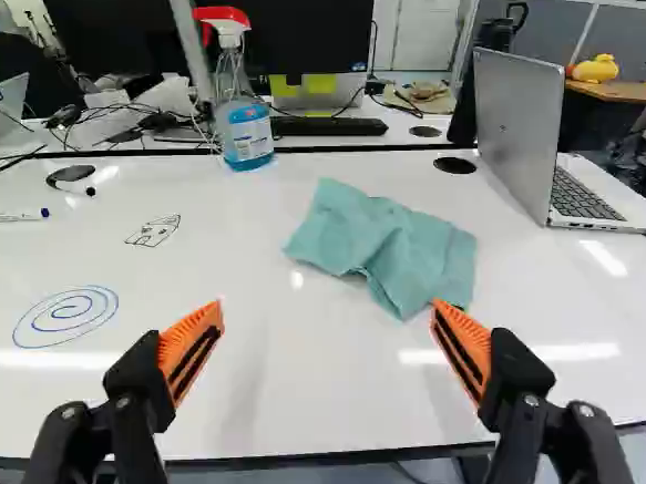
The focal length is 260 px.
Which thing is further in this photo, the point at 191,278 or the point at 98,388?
the point at 191,278

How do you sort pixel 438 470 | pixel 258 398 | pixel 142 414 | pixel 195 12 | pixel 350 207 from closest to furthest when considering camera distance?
pixel 142 414, pixel 258 398, pixel 350 207, pixel 195 12, pixel 438 470

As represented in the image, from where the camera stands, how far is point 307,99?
91.1cm

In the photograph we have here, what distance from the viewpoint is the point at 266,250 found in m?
0.365

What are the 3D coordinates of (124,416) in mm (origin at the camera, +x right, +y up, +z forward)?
(-75, -66, 97)

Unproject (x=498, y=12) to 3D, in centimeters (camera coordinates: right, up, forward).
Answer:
(101.6, 133.2, 153.0)

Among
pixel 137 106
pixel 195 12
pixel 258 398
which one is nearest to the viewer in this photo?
pixel 258 398

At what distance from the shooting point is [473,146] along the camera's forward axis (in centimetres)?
67.7

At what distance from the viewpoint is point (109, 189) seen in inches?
19.83

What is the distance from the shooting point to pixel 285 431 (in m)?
0.198

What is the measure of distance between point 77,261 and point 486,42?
820 mm

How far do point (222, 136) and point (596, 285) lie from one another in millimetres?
633

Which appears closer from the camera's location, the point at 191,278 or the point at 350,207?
the point at 191,278

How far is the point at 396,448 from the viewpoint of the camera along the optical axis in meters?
0.190

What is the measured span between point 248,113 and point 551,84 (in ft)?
1.516

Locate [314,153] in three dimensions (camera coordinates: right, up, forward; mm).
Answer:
(-21, 213, 645)

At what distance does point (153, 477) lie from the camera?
0.258 ft

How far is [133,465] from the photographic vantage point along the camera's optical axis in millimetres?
82

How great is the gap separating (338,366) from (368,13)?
2.491 feet

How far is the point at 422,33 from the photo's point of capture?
5063 mm

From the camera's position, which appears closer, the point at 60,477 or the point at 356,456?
the point at 60,477

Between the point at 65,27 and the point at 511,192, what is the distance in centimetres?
100.3

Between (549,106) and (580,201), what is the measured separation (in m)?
0.217
